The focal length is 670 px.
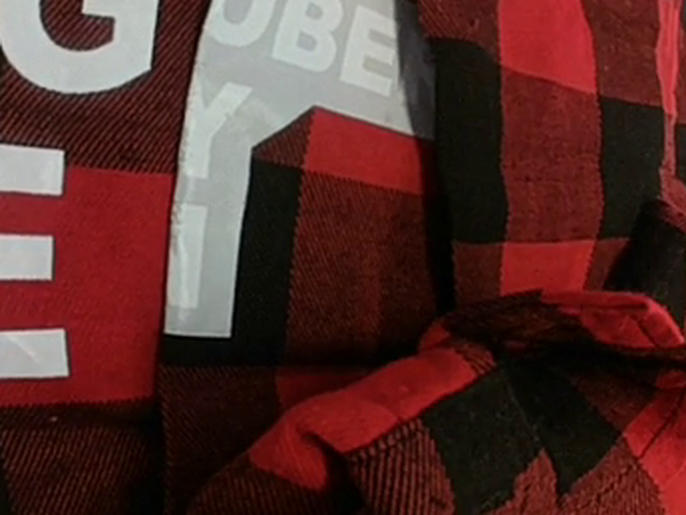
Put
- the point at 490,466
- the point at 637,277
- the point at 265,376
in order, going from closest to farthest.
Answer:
the point at 490,466 → the point at 265,376 → the point at 637,277

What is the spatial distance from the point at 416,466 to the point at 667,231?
0.390 feet

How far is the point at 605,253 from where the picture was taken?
168 mm

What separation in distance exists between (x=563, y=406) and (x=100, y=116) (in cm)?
9.8

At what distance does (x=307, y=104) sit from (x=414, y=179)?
1.13 inches

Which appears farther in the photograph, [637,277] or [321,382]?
[637,277]

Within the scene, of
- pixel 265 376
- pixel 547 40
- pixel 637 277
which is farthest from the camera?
pixel 637 277

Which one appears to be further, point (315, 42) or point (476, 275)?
point (476, 275)

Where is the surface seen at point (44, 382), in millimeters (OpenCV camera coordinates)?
(-50, 21, 104)

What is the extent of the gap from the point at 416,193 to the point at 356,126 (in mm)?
20

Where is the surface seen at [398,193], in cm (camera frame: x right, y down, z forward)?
(1.1, -1.3, 13.4)

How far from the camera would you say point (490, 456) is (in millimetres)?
102

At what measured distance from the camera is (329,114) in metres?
0.122

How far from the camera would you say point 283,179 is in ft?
0.394

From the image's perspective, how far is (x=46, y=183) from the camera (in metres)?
0.101

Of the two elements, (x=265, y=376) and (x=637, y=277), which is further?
(x=637, y=277)

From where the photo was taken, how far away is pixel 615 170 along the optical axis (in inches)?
6.54

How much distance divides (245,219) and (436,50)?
0.050 metres

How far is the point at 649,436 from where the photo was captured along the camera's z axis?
120 millimetres

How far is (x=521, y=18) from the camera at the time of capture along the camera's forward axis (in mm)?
140

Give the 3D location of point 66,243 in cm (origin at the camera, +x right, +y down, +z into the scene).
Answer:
(-4.5, -0.2, 10.4)

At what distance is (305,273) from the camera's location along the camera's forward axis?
0.409 ft
